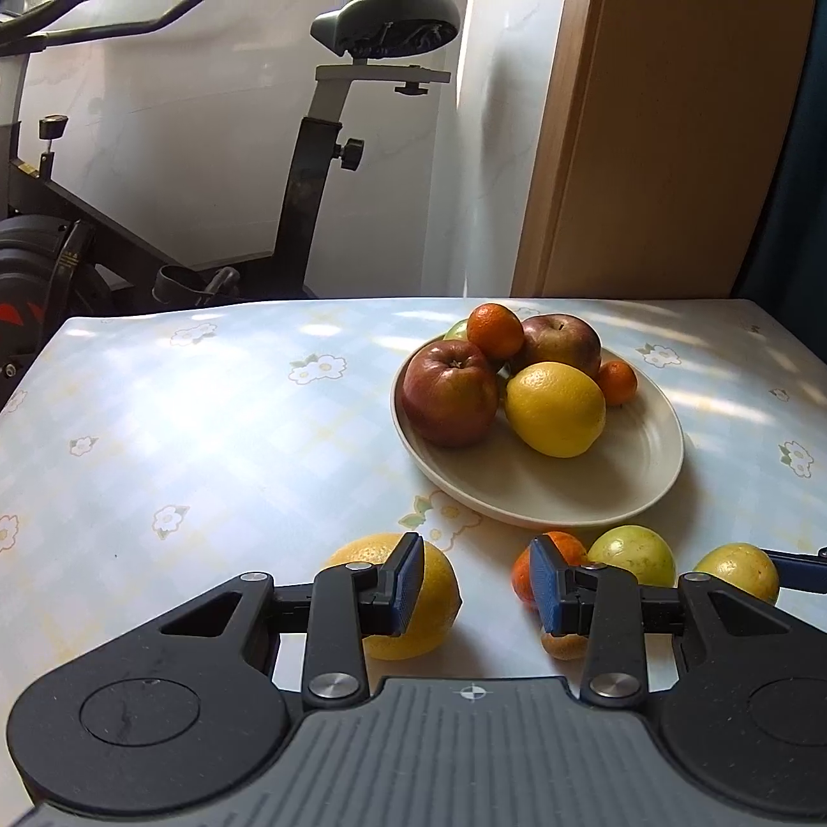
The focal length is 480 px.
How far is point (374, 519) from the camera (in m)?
0.259
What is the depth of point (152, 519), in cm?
23.0
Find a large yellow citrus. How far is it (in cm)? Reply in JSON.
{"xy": [555, 407], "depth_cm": 27.0}
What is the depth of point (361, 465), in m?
0.285
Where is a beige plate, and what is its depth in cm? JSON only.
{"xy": [633, 462], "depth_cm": 31.0}
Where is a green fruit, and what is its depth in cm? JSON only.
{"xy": [633, 548], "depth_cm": 21.6}
